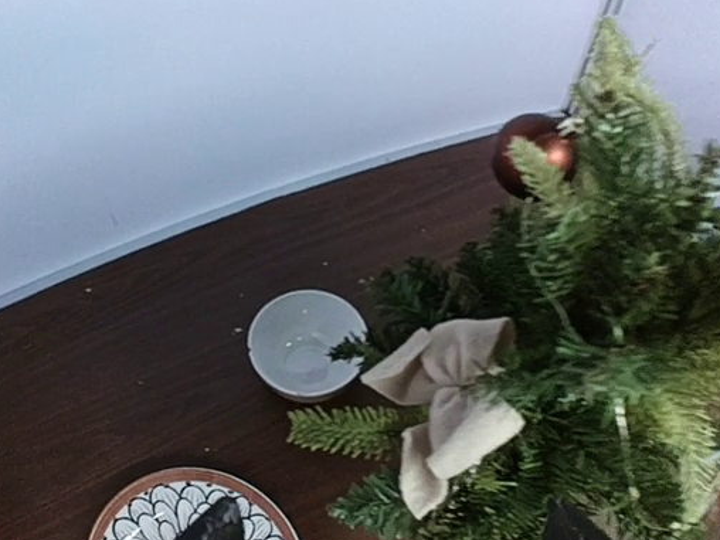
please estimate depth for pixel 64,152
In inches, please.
18.5

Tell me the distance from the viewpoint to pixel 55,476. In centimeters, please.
39.8

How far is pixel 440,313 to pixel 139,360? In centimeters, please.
38.1

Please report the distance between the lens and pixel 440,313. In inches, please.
10.2

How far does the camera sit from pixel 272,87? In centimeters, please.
56.4

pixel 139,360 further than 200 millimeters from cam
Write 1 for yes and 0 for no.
1

